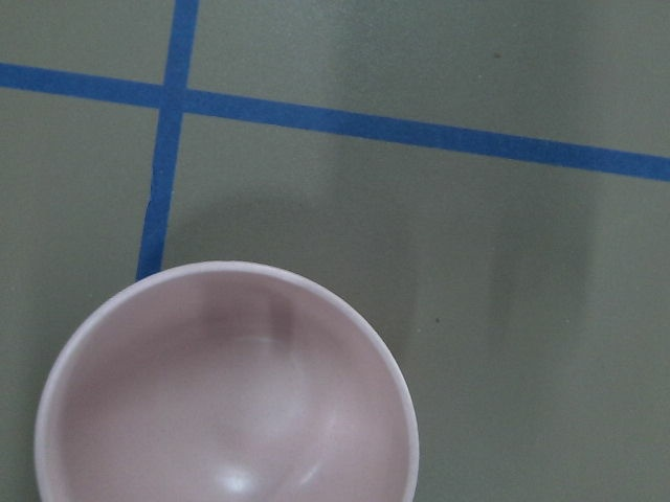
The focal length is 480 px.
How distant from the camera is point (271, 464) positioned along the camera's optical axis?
200mm

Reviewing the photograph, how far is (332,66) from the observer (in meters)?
0.205

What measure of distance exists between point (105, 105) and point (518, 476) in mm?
241

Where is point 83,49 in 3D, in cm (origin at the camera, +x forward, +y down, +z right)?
(20.4, -8.5, -10.7)

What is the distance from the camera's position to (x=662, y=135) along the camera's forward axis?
0.677 feet

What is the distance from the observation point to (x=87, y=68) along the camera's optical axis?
0.204 metres

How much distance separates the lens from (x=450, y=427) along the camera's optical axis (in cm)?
21.1

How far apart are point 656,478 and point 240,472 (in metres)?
0.183

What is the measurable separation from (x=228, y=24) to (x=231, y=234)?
8.9 cm

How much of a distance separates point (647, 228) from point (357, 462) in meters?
0.157

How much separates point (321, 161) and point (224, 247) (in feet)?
0.183

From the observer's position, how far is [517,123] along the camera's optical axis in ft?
0.676

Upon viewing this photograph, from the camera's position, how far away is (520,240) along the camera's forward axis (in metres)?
0.208

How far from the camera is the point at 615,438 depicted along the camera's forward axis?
0.212 m

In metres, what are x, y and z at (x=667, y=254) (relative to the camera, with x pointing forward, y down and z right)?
(0.209, 0.002, 0.144)

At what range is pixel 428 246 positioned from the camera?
8.19 inches

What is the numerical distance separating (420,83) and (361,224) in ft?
0.213

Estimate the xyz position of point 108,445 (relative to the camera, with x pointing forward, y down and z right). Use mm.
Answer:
(178, 73, -84)
